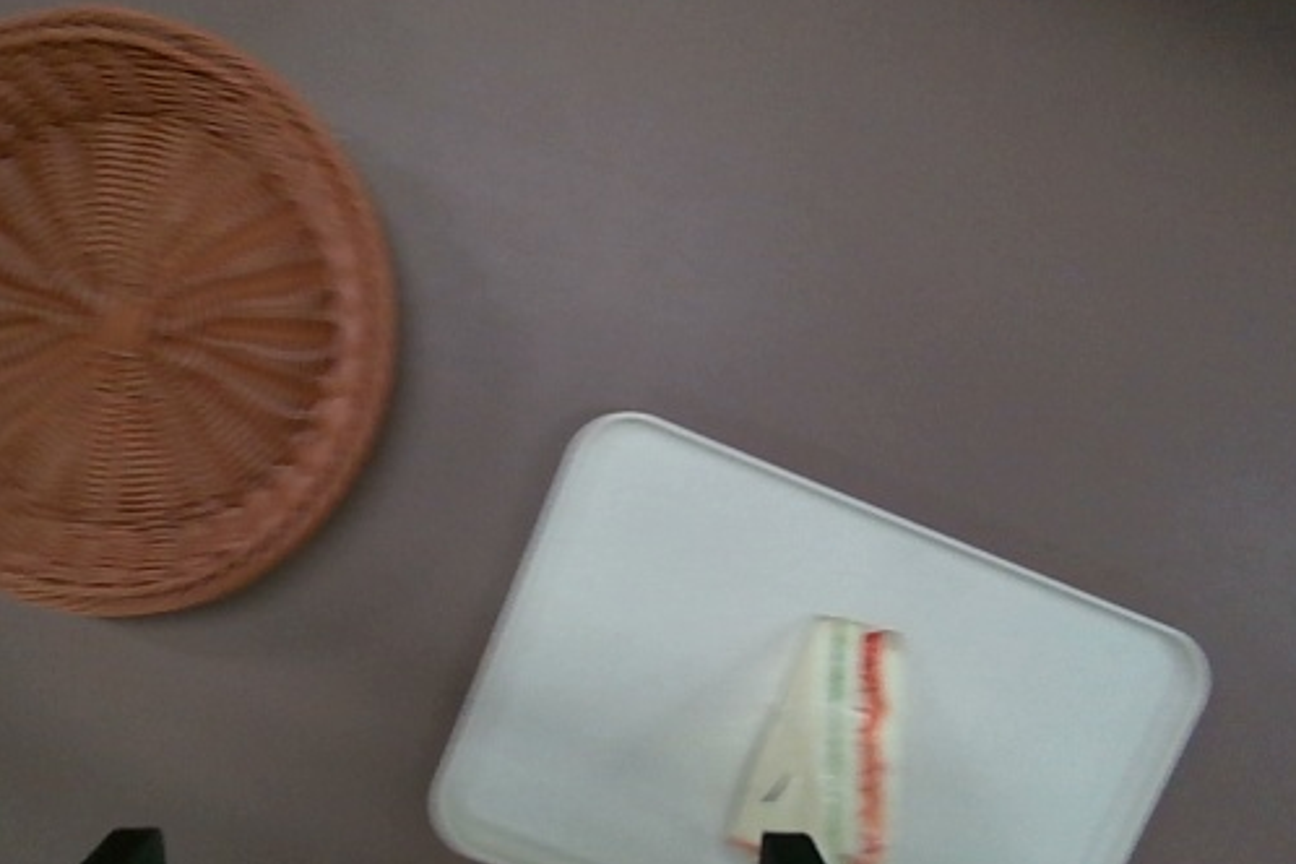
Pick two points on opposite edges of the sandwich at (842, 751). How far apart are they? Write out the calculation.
True size ~ 7.2 cm
Endpoints: (763, 733), (890, 762)
Apparent size = sqrt((890 - 763)**2 + (762 - 733)**2) = 130 px
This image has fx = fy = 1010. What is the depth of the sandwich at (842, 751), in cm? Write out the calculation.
Depth = focal length * true size / apparent size = 1010 * 7.2 / 130 = 55.9 cm
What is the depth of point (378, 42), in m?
0.53
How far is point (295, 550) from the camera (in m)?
0.56
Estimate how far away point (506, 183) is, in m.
0.54
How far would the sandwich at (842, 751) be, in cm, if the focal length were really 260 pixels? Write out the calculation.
Depth = focal length * true size / apparent size = 260 * 7.2 / 130 = 14.4 cm
